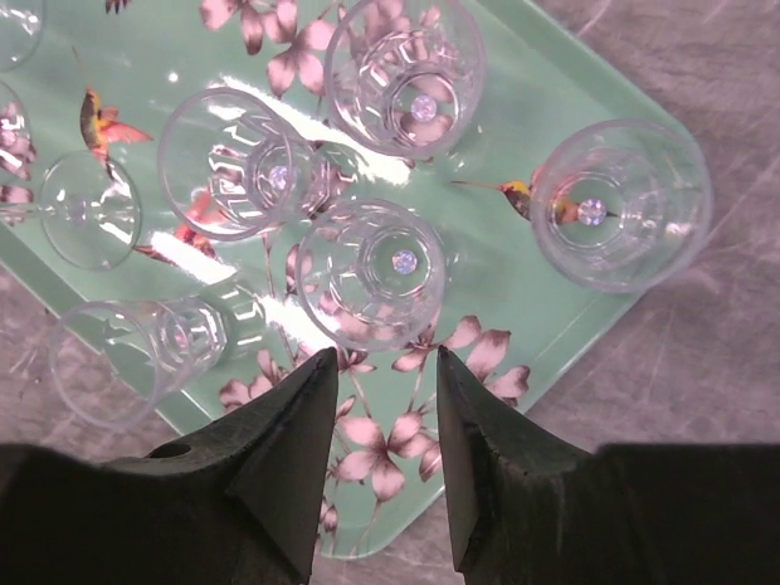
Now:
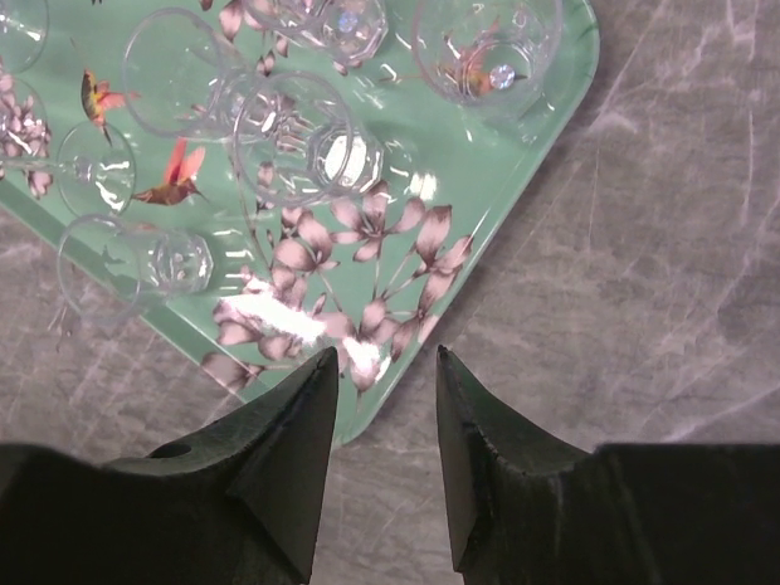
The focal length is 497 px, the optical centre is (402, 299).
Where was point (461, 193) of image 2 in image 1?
[523, 320]
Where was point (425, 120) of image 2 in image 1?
[497, 236]
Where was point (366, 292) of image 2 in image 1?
[402, 403]
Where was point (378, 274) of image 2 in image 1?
[417, 387]
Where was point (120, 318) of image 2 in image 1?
[105, 376]
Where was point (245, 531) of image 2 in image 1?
on the gripper
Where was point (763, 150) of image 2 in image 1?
out of view
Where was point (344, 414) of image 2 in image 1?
[358, 520]
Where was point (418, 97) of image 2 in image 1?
[492, 210]
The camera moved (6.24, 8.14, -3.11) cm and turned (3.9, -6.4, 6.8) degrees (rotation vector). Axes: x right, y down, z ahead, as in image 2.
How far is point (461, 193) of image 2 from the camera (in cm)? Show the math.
Match in image 1: (523, 320)
Lens distortion: small
Without the rotation = (523, 320) rotated by (-3.9, 6.4, -6.8) degrees = (588, 337)
Parallax in y = 337 - 193 = 144 px
Pixels from centre = 337 - 299 = 38 px
Depth = (focal length * move down - pixels from centre * move ahead) / parallax = (497 * 8.14 - 38 * (-3.11)) / 144 = (4045.58 - (-118.18)) / 144 = 4163.76 / 144 = 28.9 cm
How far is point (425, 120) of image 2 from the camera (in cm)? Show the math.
Match in image 1: (497, 236)
Lens distortion: small
Without the rotation = (497, 236) rotated by (-3.9, 6.4, -6.8) degrees = (549, 255)
Parallax in y = 255 - 120 = 135 px
Pixels from centre = 255 - 299 = -44 px
Depth = (focal length * move down - pixels from centre * move ahead) / parallax = (497 * 8.14 - (-44) * (-3.11)) / 135 = (4045.58 - 136.84) / 135 = 3908.74 / 135 = 29.0 cm
